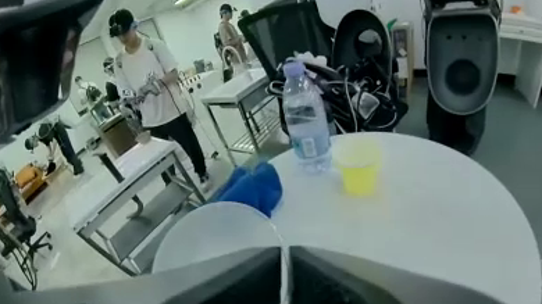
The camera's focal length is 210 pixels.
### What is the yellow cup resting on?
A white tabletop.

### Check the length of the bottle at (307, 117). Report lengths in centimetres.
19.5

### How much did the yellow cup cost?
Can't tell from the photo.

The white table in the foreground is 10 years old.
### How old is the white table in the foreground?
10 years old.

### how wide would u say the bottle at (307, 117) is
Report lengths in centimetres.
6.2

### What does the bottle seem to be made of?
It looks like it's made of clear plastic.

